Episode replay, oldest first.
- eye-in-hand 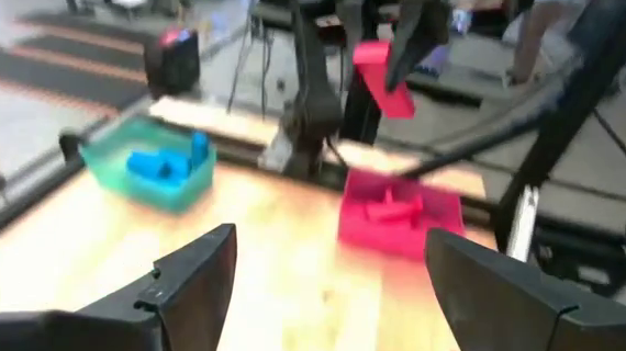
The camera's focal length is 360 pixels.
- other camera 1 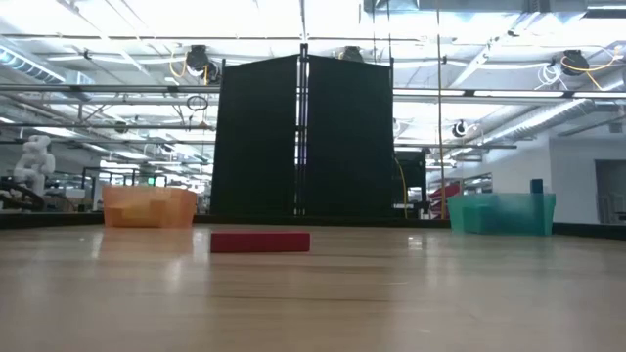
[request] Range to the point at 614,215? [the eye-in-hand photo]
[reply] 2.11 m
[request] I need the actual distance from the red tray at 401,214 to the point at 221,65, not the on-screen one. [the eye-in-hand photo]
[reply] 3.09 m
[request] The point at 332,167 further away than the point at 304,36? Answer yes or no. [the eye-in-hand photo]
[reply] yes
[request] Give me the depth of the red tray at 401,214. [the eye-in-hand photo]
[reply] 0.58 m
